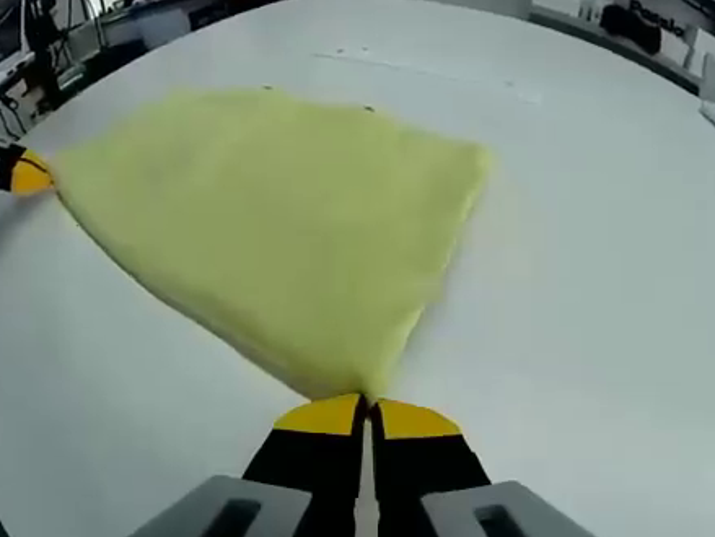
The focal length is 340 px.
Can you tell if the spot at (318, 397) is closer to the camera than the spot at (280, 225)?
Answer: Yes
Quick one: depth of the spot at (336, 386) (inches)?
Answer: 5.2 inches, roughly.
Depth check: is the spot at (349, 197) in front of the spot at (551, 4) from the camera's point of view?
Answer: Yes
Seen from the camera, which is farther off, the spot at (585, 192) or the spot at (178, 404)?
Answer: the spot at (585, 192)
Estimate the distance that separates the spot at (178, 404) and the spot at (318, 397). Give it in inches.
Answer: I'd say 2.7 inches.
